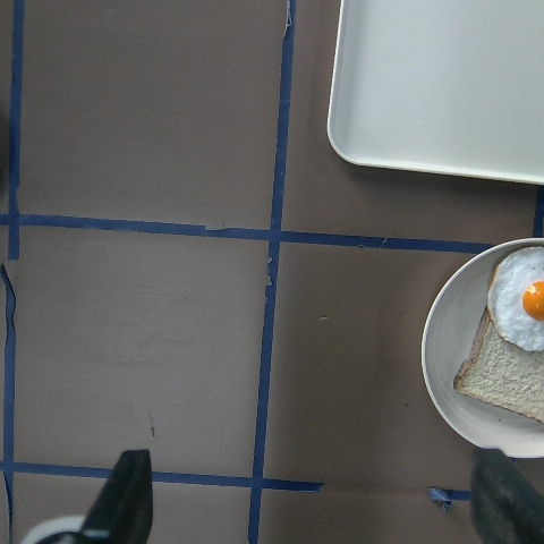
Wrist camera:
What left-right shift would put the TCP in line with the fried egg (centimetres)? Number only. Use signs: + is left. -> -22.4
In image terms, is the bread left of the end effector? -> no
wrist cam says up or down from the gripper's centerline for the fried egg? -> up
Check: the plate at (487, 425) lies to the left of the end effector? -> no
